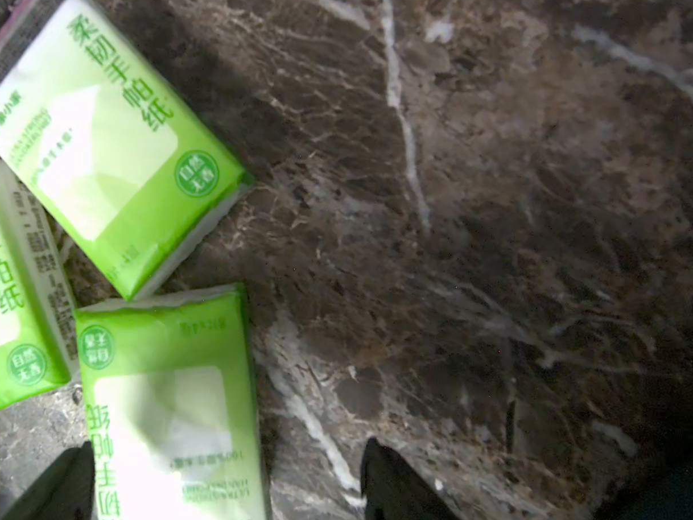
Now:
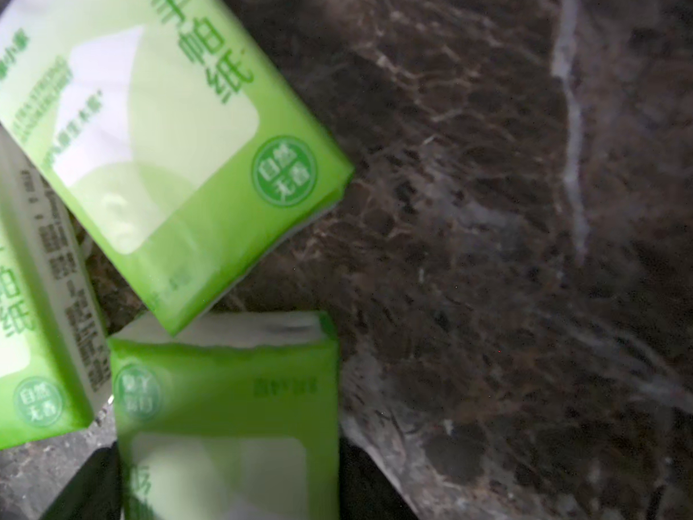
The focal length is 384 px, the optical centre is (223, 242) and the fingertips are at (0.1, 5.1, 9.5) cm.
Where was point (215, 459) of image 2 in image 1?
[156, 390]
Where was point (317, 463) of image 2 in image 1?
[232, 383]
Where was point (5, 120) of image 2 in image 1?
[3, 153]
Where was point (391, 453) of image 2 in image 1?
[312, 399]
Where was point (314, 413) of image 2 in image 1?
[226, 344]
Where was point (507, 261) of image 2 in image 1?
[377, 238]
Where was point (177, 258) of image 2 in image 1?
[127, 239]
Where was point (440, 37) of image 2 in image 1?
[311, 84]
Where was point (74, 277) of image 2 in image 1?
[54, 273]
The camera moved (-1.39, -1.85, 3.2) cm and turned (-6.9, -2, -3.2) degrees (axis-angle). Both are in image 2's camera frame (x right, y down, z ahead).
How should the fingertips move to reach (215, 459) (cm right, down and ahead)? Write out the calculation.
Match in image 1: (156, 390)
Lens distortion: small
With the camera's turn undone = (156, 390) rotated by (6.9, 2, 3.2) degrees = (165, 335)
Parallax in y = 335 − 459 = -124 px
Pixels from centre = 335 − 242 = 93 px
Depth = (focal length × move down − pixels from centre × move ahead) ÷ parallax = (384 × (-1.85) − 93 × 3.2) ÷ (-124) = (-710.4 − 297.6) ÷ (-124) = -1008 ÷ (-124) = 8.1 cm
Right of the camera ≈ -0.2 cm
Down from the camera ≈ 4.3 cm
From the fingertips = (right, down, depth) − fingertips = (-0.2, 4.3, 8.1) − (0.1, 5.1, 9.5) = (-0.3, -0.8, -1.4) cm
Would closing now pinch that exact spot? maybe
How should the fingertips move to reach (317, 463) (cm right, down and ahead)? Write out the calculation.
Match in image 1: (232, 383)
Lens distortion: small
With the camera's turn undone = (232, 383) rotated by (6.9, 2, 3.2) degrees = (239, 333)
Parallax in y = 333 − 463 = -130 px
Pixels from centre = 333 − 242 = 91 px
Depth = (focal length × move down − pixels from centre × move ahead) ÷ parallax = (384 × (-1.85) − 91 × 3.2) ÷ (-130) = (-710.4 − 291.2) ÷ (-130) = -1001.6 ÷ (-130) = 7.7 cm
Right of the camera ≈ 1.9 cm
Down from the camera ≈ 4.1 cm
From the fingertips = (right, down, depth) − fingertips = (1.9, 4.1, 7.7) − (0.1, 5.1, 9.5) = (1.8, -1.0, -1.8) cm
Would closing now pinch that exact spot? maybe
